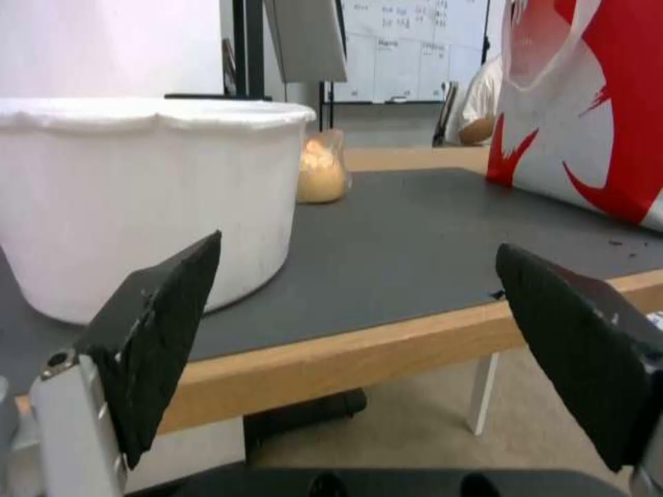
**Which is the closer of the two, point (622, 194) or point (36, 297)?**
point (36, 297)

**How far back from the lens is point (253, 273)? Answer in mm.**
256

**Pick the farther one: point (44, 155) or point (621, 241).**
point (621, 241)

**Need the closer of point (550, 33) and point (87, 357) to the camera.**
point (87, 357)

